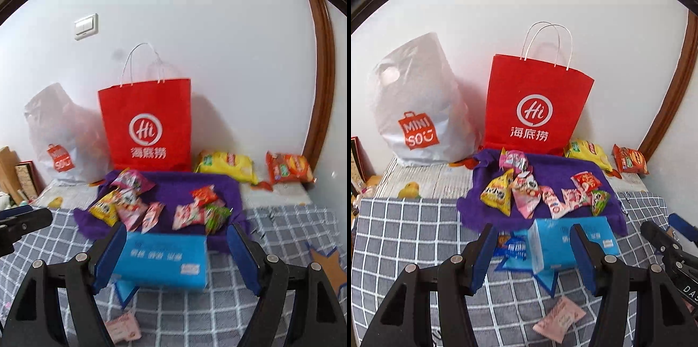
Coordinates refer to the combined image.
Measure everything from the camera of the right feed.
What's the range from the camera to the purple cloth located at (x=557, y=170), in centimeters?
45.3 cm

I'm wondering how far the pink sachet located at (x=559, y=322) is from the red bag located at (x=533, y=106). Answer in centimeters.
42.7 cm

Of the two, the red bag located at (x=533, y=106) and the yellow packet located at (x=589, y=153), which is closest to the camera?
the red bag

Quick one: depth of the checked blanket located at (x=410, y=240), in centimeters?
23.3 cm

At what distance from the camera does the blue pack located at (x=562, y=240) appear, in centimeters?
24.2 cm

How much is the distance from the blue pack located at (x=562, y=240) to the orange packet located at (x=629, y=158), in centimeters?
50.7 cm

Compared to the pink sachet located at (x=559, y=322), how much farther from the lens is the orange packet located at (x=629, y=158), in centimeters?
39.0 cm

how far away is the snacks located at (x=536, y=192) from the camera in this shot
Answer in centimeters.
31.9 cm

